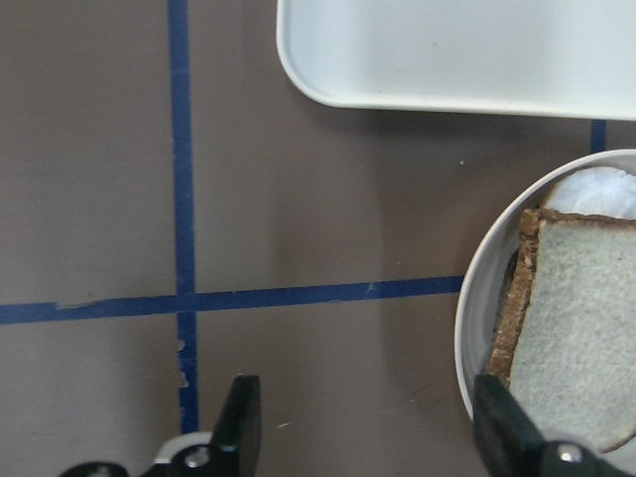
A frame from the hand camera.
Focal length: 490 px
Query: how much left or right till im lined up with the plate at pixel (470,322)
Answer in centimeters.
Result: 6.6cm right, more or less.
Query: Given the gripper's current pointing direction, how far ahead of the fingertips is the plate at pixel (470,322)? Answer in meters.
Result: It's 0.114m.
